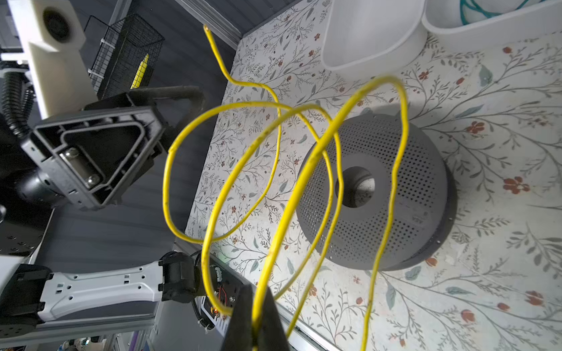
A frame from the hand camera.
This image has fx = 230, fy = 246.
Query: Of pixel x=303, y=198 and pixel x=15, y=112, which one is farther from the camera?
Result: pixel x=303, y=198
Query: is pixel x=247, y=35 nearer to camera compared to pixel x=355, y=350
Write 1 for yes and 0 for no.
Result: 0
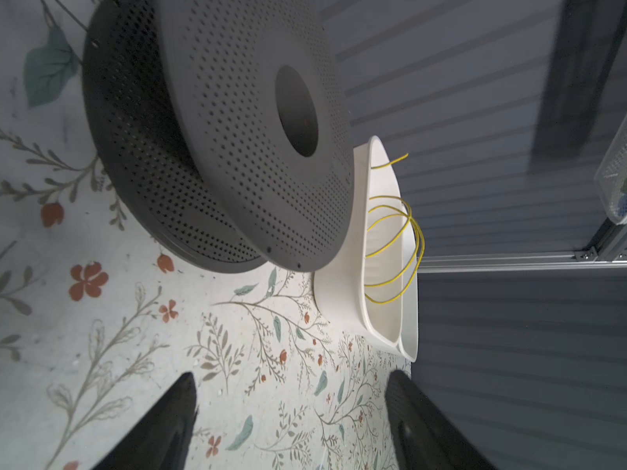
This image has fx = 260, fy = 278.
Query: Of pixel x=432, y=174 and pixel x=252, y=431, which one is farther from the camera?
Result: pixel x=432, y=174
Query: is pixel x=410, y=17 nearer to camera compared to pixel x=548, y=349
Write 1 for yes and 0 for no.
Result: 1
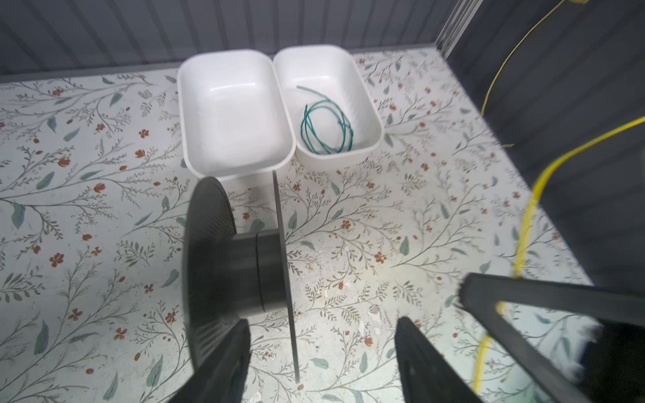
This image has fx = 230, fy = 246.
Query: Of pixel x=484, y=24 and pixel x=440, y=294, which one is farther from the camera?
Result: pixel x=484, y=24
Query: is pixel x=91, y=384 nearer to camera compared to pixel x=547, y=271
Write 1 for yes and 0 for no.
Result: 1
